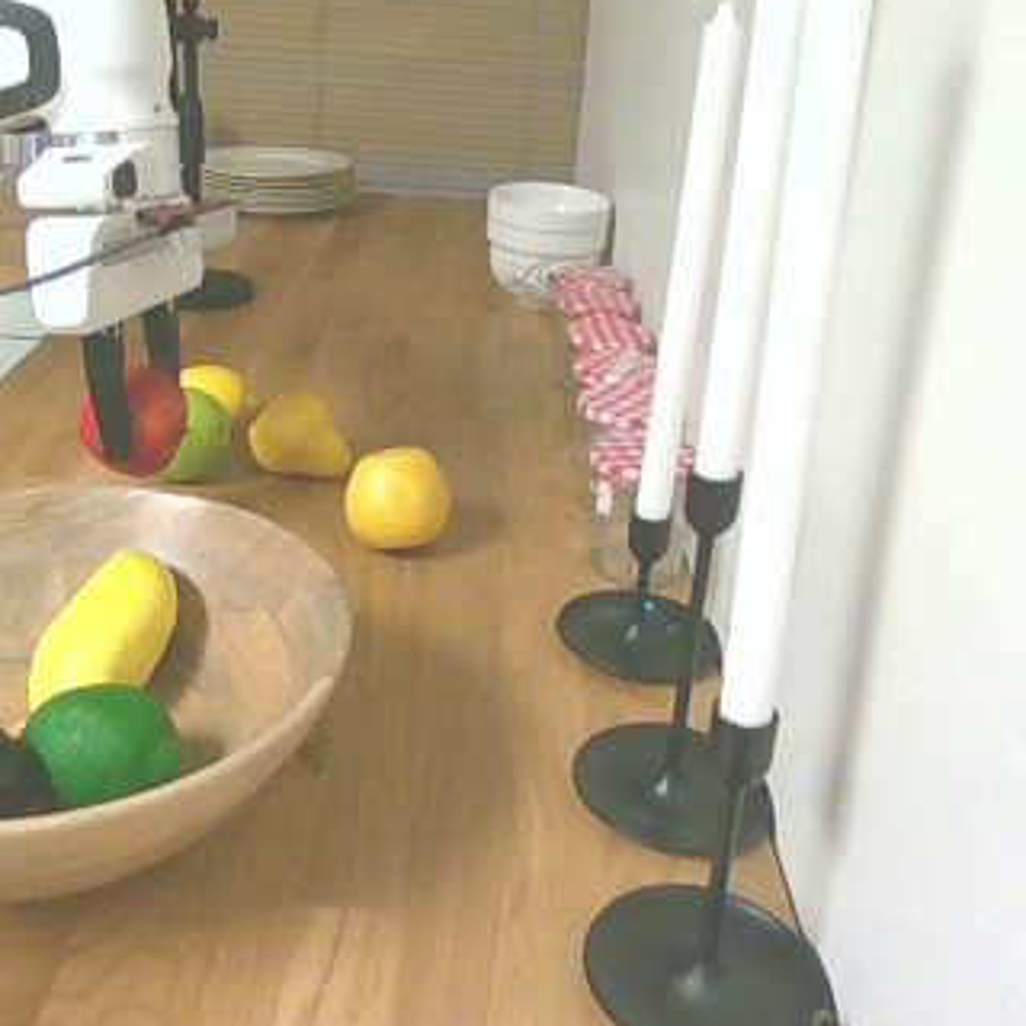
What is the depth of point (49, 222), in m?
0.781
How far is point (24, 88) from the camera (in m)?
0.796
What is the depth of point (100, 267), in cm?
79.9
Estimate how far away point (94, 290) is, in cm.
79.0
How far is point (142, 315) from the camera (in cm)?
91.3
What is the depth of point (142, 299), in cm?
85.6
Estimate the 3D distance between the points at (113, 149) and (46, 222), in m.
0.069
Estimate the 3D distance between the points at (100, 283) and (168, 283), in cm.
10.0
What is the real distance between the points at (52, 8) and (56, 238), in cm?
15.1
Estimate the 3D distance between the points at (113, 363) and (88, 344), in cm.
2.1
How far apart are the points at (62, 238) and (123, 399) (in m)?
0.125
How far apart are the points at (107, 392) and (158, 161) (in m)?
0.158
